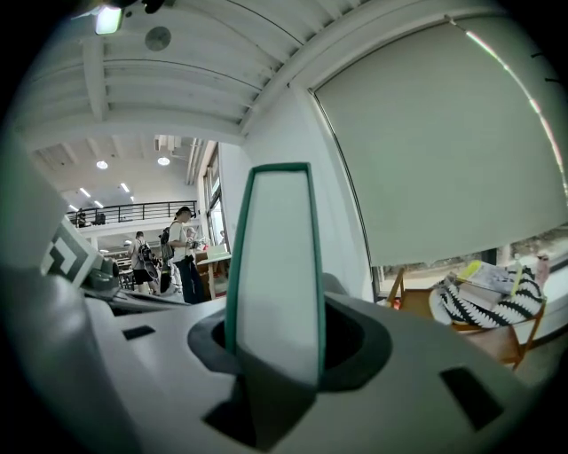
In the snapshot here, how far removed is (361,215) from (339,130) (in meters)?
0.76

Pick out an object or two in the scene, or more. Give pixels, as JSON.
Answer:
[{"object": "book", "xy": [275, 265]}]

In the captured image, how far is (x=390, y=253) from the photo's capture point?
813 millimetres

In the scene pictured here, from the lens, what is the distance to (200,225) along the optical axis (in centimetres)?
577.9

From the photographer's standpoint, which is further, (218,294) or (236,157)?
(236,157)

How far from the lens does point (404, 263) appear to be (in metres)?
0.74

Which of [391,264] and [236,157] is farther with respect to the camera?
[236,157]

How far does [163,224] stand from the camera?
5082 millimetres

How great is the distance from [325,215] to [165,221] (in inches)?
294.55

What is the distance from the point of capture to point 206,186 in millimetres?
5568

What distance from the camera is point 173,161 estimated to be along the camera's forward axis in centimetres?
547.1

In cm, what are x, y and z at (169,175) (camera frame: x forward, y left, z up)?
(538.5, 614.2, 277.8)

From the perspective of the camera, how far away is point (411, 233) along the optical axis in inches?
27.50

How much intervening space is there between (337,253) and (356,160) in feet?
2.42

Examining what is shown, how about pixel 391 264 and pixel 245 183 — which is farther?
pixel 245 183

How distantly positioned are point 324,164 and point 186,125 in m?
1.70

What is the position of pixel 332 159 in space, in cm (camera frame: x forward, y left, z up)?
(86.9, -32.0, 49.5)

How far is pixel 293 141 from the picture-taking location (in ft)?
3.63
